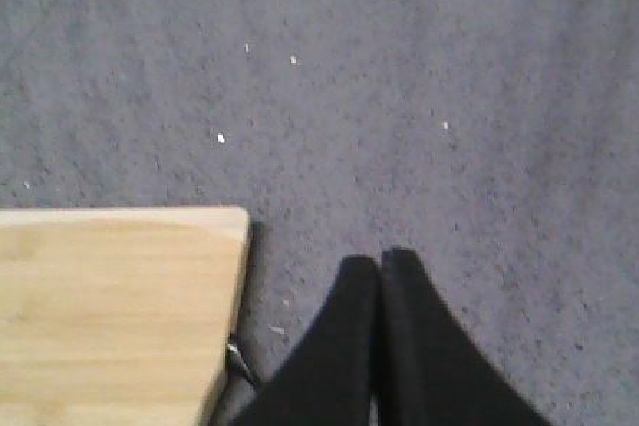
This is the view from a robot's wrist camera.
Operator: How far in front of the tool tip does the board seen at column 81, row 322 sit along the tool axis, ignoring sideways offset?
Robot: 192 mm
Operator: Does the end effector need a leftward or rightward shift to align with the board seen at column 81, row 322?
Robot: Left
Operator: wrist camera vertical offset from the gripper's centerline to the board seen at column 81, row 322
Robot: 147 mm down
